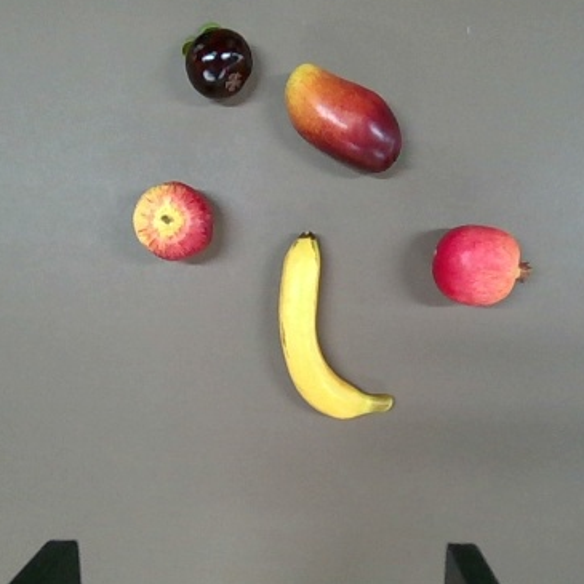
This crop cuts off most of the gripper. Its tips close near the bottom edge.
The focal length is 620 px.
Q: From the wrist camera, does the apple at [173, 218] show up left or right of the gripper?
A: left
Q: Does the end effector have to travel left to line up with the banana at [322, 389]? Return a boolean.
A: false
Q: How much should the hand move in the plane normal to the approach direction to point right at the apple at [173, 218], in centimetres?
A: left by 10.4; up by 13.7
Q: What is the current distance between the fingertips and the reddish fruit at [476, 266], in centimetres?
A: 43.3
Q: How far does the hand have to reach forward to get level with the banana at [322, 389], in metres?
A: 0.434
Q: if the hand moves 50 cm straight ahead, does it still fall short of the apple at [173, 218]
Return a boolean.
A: false
